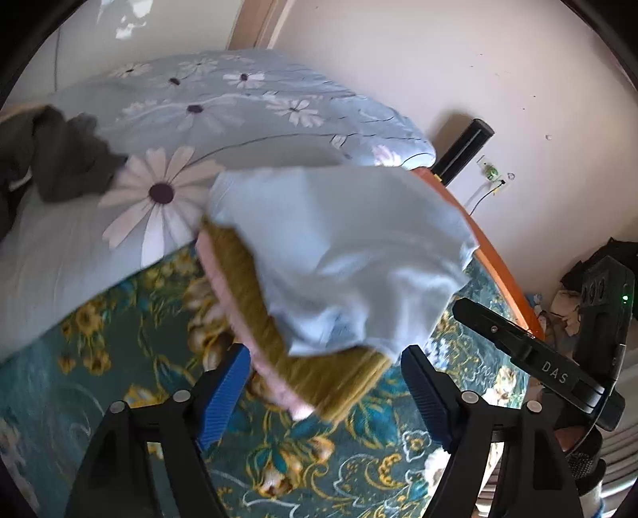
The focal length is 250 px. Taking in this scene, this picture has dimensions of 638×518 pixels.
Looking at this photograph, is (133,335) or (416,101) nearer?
(133,335)

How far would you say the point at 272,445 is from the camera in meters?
0.219

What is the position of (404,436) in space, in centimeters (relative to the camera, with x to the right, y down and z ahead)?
(11.3, 21.8, 26.7)

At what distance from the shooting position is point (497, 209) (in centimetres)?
126.1

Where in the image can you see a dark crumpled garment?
(59, 159)

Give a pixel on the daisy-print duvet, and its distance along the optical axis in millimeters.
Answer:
[239,99], 373 millimeters

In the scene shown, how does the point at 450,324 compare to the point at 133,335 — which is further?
the point at 450,324

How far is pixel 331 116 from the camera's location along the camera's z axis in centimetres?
43.5

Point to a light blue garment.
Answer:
[351,254]

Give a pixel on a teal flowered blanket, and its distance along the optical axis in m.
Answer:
(120, 358), 0.197 m

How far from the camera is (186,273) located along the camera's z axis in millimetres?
266

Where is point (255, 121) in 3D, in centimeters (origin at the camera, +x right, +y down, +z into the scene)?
(-11.1, -26.3, 34.8)

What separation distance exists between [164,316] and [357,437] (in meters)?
0.271

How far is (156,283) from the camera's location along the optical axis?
0.251 m

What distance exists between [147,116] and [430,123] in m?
1.481

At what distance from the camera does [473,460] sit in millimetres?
44

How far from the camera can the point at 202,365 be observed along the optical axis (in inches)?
9.24

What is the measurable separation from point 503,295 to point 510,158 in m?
1.144

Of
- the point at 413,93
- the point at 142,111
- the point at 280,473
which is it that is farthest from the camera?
the point at 413,93

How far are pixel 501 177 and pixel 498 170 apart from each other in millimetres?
54

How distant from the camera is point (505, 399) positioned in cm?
36.2
